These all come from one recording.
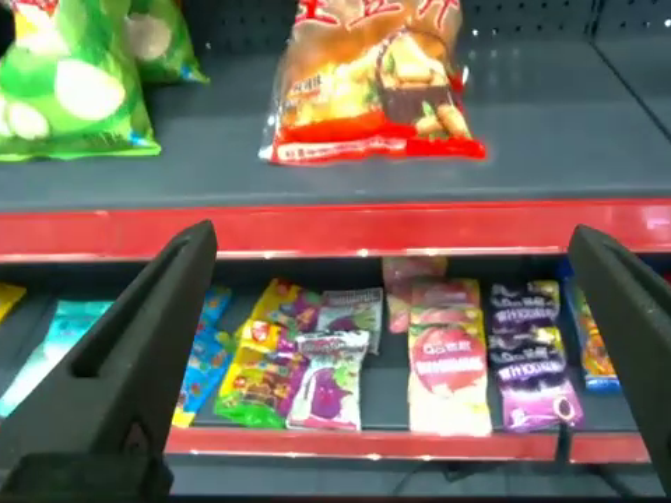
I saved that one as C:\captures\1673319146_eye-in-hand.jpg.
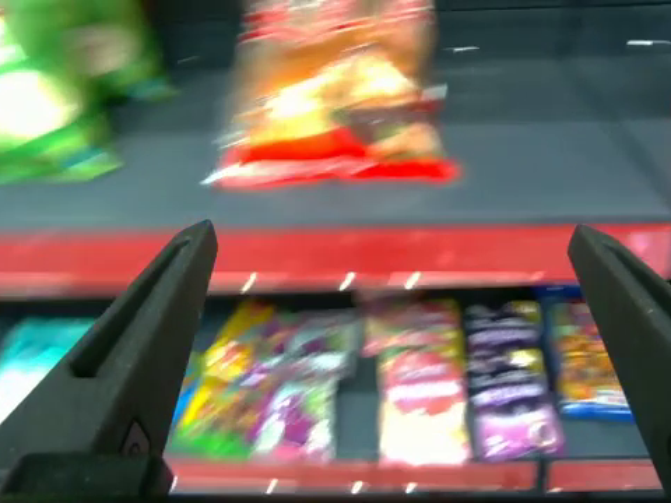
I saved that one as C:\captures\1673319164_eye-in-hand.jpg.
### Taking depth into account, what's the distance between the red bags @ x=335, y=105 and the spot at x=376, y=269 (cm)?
12.5

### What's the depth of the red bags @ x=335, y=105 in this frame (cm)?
33.7

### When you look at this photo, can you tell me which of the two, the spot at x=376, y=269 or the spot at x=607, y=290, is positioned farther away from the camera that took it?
spot at x=376, y=269

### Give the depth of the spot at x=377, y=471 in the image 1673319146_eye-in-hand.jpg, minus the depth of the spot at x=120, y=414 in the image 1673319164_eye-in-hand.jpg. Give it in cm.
85.6

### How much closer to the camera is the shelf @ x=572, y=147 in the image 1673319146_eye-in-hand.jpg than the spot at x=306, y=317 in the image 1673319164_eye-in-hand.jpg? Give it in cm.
39.2

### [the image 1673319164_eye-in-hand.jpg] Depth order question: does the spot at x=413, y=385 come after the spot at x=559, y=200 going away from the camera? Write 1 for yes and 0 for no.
1

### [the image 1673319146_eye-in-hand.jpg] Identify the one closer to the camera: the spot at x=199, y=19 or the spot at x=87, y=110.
spot at x=87, y=110

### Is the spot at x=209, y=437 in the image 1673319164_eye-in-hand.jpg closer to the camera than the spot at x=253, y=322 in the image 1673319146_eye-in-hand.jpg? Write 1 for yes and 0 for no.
1

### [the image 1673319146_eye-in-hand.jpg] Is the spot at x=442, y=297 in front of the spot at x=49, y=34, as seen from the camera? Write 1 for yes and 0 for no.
0

